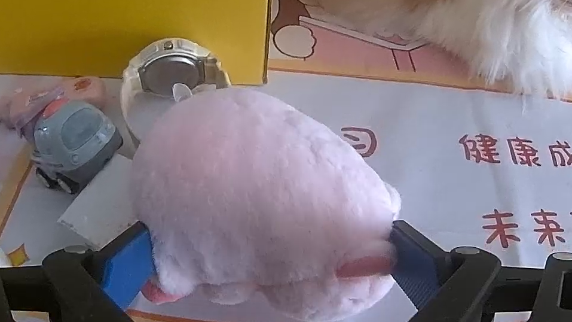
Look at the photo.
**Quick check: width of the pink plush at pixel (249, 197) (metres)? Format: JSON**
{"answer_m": 0.078}

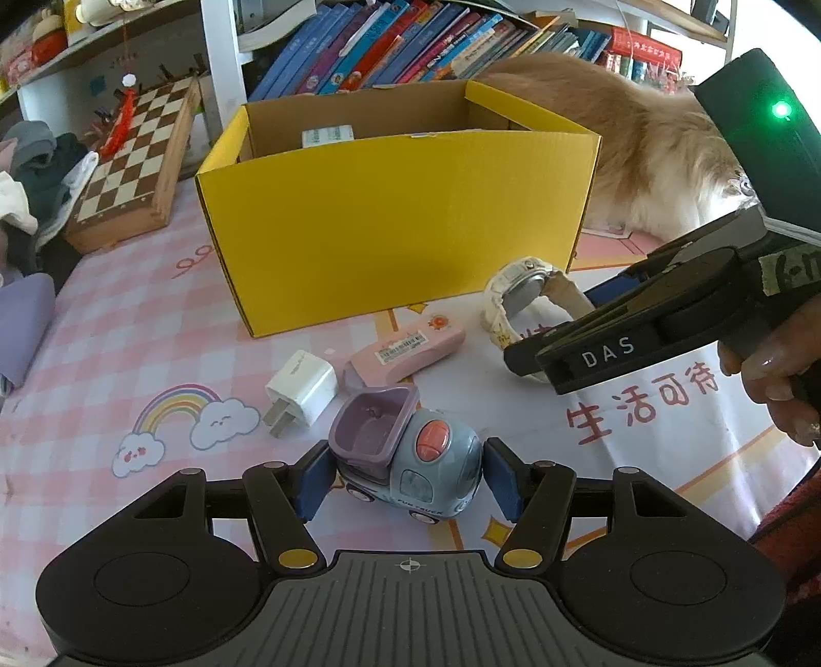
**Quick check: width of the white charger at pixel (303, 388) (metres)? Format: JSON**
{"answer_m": 0.031}

